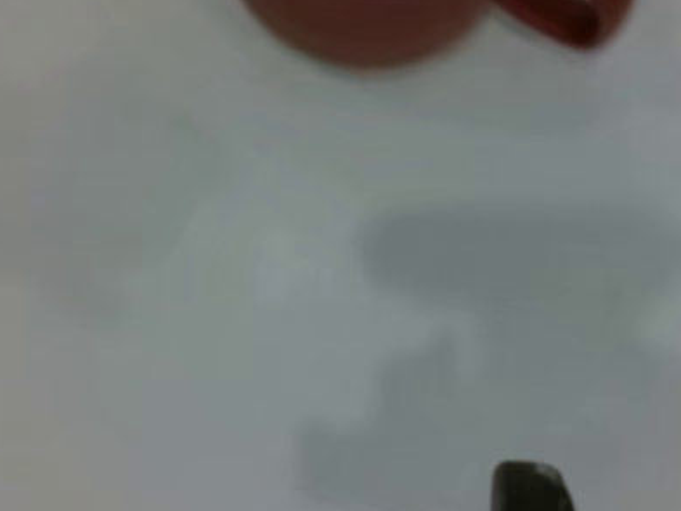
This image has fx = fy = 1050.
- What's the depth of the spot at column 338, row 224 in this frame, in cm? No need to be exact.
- Approximately 34 centimeters.
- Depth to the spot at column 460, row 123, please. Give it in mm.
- Its depth is about 338 millimeters.
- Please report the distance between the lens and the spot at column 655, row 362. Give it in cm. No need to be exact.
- I'd say 34 centimeters.
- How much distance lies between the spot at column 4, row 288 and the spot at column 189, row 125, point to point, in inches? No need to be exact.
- Straight line: 3 inches.
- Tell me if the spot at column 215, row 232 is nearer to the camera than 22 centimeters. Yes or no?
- No
